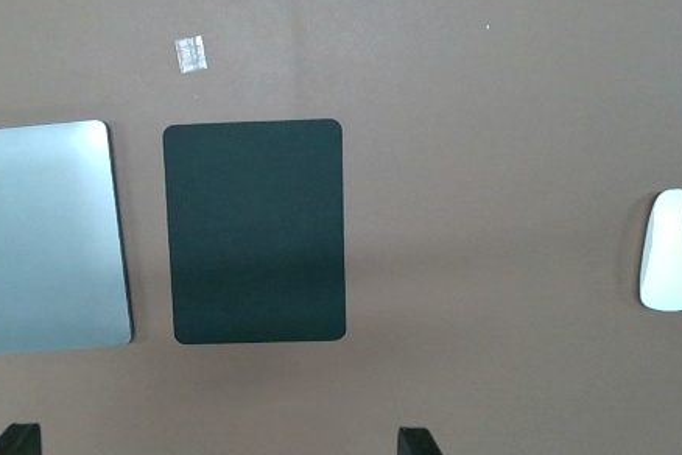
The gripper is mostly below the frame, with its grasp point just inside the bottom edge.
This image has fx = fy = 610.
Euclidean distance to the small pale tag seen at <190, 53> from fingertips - 43 centimetres
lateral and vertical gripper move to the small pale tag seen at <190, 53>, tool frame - left by 5 centimetres; up by 17 centimetres
